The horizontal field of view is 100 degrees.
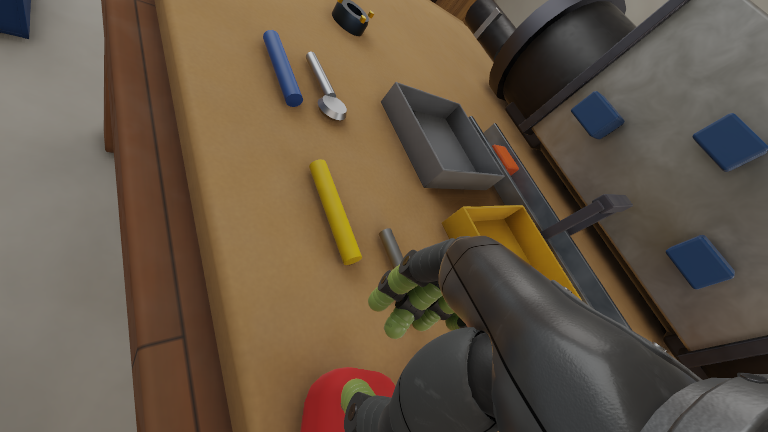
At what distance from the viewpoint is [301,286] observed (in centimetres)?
28.8

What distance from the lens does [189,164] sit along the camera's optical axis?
31.4 cm

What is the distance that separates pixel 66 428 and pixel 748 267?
1372 millimetres

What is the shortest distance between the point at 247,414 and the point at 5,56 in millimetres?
1486

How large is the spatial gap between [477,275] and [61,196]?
48.15 inches

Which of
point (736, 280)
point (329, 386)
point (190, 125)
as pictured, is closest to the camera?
point (329, 386)

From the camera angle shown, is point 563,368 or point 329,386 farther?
point 329,386

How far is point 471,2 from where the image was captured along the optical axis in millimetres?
3285

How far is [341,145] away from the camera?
0.428 m

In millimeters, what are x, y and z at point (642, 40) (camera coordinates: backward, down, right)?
(-666, -361, 532)

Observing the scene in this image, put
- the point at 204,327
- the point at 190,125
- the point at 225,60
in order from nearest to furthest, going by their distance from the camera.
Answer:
1. the point at 204,327
2. the point at 190,125
3. the point at 225,60

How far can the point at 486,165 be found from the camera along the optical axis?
602mm

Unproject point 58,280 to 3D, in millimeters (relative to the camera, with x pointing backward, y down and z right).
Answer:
(-805, 161, -811)

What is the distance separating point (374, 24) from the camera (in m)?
0.730

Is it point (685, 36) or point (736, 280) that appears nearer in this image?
point (736, 280)

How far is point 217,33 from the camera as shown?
15.85 inches

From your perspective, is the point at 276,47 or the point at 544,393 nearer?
the point at 544,393

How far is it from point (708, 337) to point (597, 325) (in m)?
0.799

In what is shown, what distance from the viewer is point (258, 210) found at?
303 mm

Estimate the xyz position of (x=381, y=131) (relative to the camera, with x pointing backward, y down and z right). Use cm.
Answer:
(-50.4, -13.2, -0.4)

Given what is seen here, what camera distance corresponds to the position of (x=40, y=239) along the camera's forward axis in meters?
0.827

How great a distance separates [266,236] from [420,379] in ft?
0.760

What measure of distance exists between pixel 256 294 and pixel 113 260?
0.903 metres
